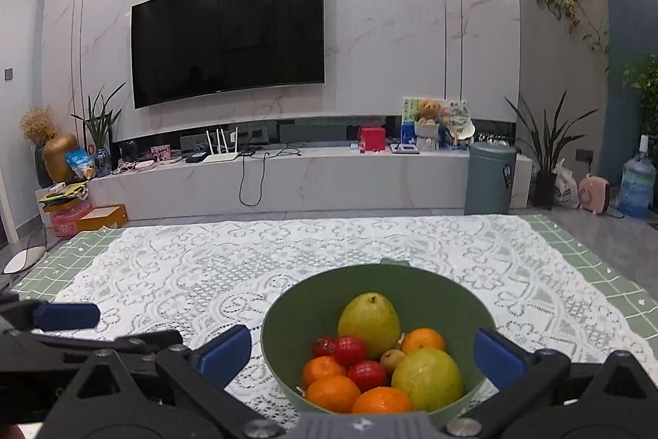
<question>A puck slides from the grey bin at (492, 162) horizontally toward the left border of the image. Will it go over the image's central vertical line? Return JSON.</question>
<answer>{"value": "yes"}</answer>
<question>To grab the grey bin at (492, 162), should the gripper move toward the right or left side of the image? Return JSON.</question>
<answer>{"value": "right"}</answer>
